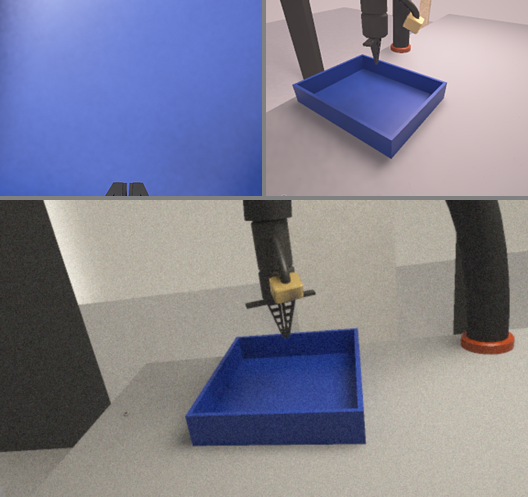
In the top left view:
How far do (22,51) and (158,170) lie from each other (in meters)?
0.13

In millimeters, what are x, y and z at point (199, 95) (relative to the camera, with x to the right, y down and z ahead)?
(46, -1, 213)

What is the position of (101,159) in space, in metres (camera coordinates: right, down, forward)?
(-0.022, 0.045, 0.238)

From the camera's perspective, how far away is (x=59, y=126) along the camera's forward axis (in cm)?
22.8

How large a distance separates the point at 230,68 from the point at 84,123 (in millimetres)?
105

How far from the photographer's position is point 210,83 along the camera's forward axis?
20.9 cm

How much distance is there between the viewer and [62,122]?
8.91 inches

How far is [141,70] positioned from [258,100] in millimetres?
80

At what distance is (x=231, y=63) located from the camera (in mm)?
203

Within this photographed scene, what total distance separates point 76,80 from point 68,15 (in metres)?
0.04

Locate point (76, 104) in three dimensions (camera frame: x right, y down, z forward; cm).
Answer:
(-3.7, 0.4, 22.0)

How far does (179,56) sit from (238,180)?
0.11 meters

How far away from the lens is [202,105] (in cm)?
21.6

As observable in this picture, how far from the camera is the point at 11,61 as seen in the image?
20.9 centimetres

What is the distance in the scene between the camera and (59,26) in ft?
0.65

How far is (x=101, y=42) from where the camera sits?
0.659ft

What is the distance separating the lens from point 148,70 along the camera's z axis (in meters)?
0.21
